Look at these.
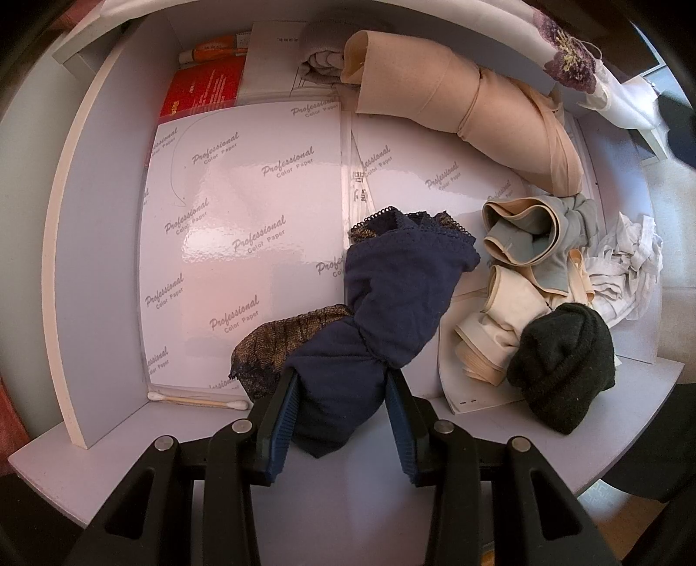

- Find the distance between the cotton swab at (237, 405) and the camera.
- about 14.0 centimetres
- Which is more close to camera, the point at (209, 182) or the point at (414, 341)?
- the point at (414, 341)
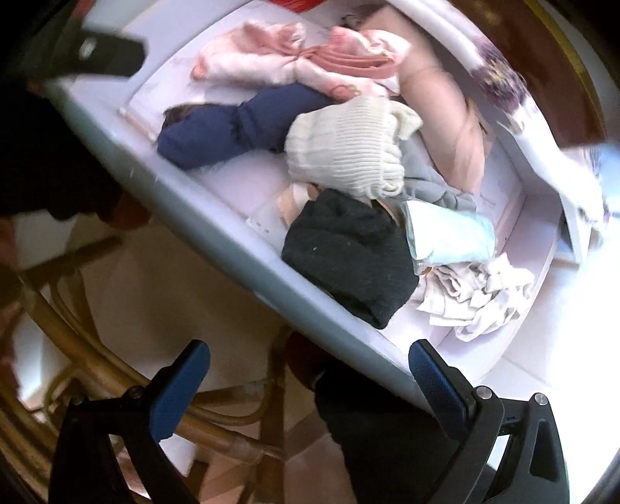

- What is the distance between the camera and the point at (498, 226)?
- about 21.9 centimetres
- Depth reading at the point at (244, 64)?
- about 13.8 centimetres
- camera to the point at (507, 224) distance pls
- about 22.1 centimetres
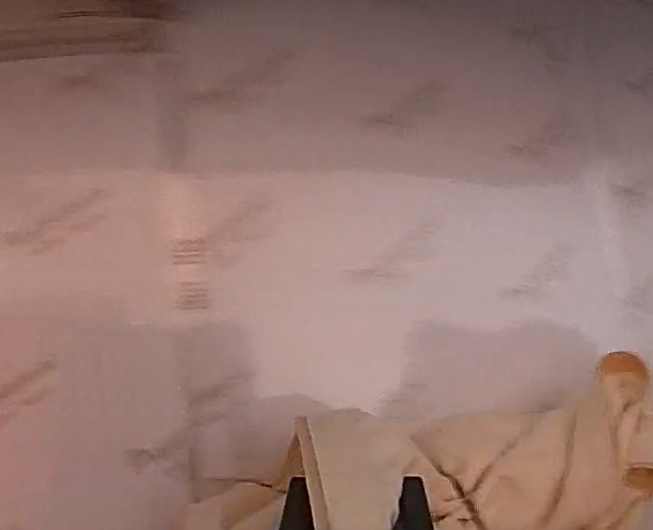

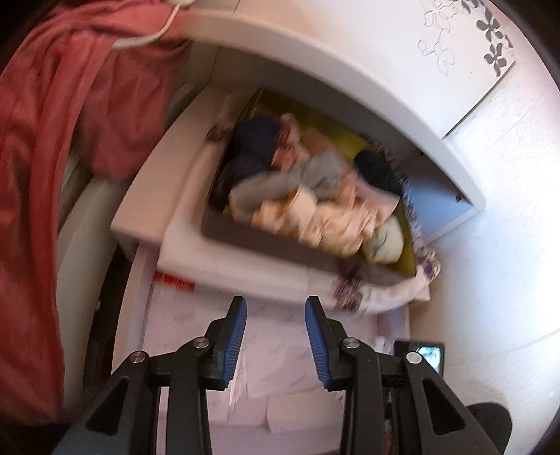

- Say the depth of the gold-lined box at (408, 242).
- about 29.8 centimetres
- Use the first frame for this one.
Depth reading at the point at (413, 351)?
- about 10.7 centimetres
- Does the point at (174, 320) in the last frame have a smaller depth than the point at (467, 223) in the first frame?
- no
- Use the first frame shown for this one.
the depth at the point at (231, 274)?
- about 14.5 centimetres
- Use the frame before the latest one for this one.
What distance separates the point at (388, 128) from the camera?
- about 18.9 centimetres
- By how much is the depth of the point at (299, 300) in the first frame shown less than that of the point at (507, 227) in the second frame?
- 7.4 centimetres
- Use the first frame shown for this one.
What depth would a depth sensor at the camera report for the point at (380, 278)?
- about 11.3 centimetres
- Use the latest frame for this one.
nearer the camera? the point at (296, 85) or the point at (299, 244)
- the point at (299, 244)
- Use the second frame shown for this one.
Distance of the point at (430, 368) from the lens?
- about 8.5 centimetres
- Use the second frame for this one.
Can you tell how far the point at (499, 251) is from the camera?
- about 22.4 centimetres
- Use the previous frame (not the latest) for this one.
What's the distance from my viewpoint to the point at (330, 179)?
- about 18.2 centimetres
